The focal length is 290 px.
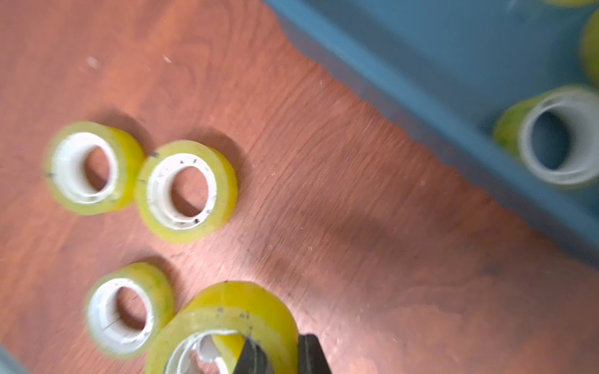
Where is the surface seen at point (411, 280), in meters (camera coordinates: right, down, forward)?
(0.056, 0.044, 0.150)

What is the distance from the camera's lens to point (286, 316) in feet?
0.30

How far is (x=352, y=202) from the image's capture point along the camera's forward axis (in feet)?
0.50

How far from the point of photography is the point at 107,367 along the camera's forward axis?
163 mm

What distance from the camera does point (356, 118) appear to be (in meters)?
0.15

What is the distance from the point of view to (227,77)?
0.509 feet

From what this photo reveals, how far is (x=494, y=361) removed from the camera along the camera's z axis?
149 mm

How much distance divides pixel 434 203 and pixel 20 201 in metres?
0.23

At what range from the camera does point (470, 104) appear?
0.478ft

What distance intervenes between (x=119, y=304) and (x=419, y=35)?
0.21m

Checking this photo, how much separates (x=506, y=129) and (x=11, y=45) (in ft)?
0.88

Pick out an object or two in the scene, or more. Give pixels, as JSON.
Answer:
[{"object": "storage box", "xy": [335, 29]}]

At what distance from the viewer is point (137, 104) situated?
15.9 centimetres

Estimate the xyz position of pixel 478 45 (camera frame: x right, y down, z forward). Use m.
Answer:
(0.085, -0.063, 0.145)

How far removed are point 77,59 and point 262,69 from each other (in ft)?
0.35
